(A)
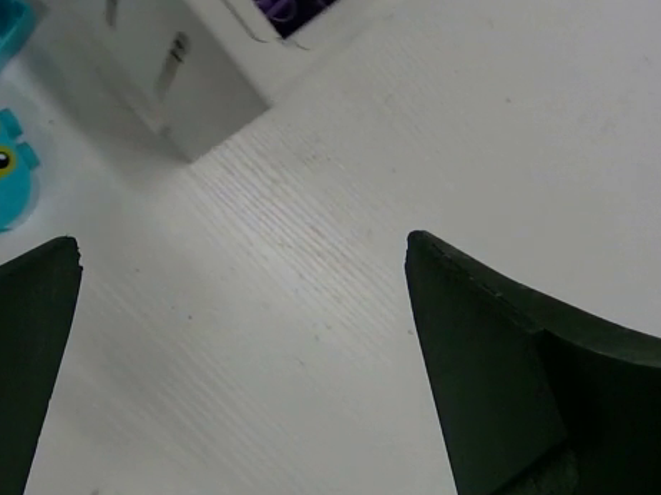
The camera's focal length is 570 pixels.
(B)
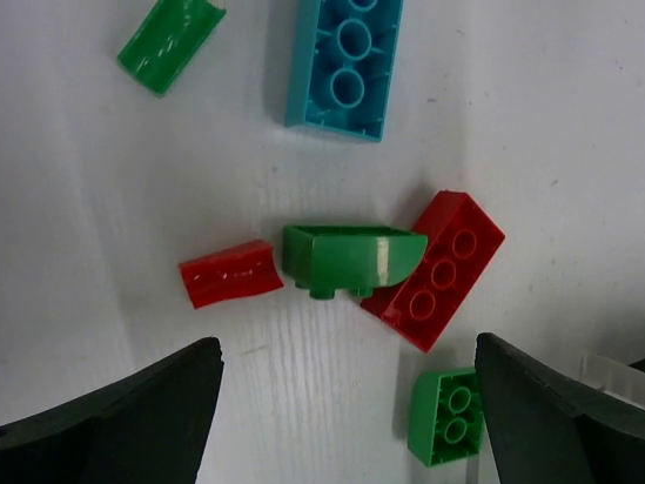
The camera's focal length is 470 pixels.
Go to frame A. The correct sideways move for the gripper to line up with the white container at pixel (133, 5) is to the left.
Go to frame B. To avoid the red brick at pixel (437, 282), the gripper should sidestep left.
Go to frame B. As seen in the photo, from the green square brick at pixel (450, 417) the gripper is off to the left.
